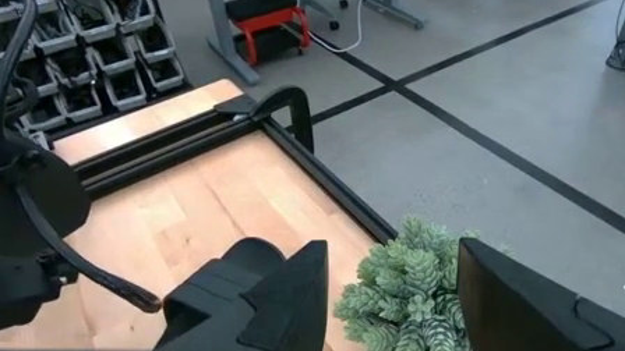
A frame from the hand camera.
Prompt: Give me the range from the camera to point x=66, y=6.
Response: 2.00 m.

Prompt: point x=156, y=263 or point x=553, y=14 nearer to camera
Response: Point x=156, y=263.

Prompt: Length of the straight line joining point x=66, y=6 and point x=615, y=10?
Response: 3.29 m.

Prompt: Which is more close to camera, point x=615, y=10 or point x=607, y=280?
Response: Point x=607, y=280.

